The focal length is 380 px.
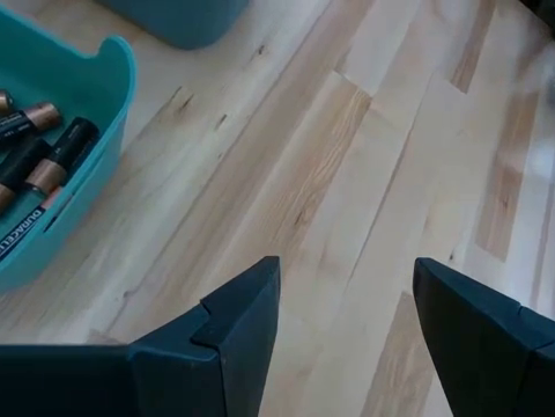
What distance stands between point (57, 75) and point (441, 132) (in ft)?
1.000

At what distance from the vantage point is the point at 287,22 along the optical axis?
328 millimetres

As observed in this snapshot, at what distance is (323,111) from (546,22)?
1.302ft

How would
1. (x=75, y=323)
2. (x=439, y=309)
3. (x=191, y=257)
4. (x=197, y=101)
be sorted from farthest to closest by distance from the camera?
(x=197, y=101) > (x=191, y=257) > (x=75, y=323) > (x=439, y=309)

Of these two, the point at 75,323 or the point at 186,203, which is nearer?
the point at 75,323

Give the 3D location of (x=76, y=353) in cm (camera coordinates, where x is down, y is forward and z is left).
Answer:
(1.4, 3.9, 2.0)

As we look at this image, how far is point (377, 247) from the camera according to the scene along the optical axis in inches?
11.23

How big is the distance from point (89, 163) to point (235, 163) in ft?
0.391

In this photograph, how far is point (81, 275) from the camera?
0.223 m

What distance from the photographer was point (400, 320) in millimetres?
272

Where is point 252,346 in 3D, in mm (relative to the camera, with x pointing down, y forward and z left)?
(29, 78, 5)

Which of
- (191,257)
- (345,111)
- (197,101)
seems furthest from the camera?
(345,111)

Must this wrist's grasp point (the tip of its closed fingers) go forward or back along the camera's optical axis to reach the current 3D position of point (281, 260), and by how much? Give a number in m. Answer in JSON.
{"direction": "forward", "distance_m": 0.152}

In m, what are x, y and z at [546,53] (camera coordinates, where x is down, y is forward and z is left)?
(-0.198, 0.446, -0.344)

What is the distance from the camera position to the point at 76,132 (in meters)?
0.231

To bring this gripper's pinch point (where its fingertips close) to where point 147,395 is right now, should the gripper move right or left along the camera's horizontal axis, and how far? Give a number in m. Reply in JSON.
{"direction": "left", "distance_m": 0.035}

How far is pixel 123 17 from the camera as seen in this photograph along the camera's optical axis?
0.915 ft

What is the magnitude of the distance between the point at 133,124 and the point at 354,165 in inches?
6.50

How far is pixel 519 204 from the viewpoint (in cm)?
34.8

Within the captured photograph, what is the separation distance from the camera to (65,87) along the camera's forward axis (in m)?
0.232

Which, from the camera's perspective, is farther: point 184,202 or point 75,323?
point 184,202

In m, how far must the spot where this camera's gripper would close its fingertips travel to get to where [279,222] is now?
0.161

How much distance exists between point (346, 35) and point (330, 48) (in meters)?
0.027

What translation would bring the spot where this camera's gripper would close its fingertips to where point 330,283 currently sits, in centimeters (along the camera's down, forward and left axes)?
(3.3, 15.7, -1.7)

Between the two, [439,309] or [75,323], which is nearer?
[439,309]

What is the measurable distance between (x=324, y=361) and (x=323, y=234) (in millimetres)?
88

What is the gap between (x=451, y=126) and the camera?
1.152 ft
